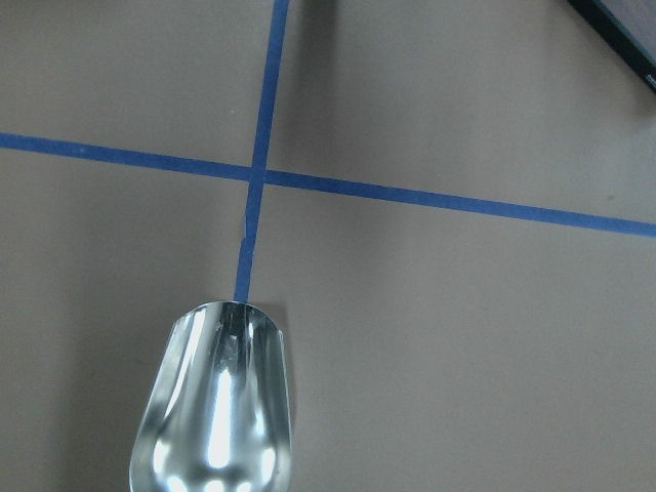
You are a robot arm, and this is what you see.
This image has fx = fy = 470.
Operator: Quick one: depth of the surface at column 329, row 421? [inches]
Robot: Somewhere near 13.2 in.
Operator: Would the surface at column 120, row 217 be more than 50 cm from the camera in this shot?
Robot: No.
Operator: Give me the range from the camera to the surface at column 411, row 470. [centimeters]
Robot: I'd say 34.0 cm.
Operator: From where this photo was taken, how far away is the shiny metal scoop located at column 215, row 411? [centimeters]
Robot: Roughly 30.0 cm.
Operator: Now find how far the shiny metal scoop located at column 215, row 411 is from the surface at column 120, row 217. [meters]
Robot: Just about 0.144 m.
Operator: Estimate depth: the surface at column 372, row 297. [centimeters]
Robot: 33.6 cm from the camera.
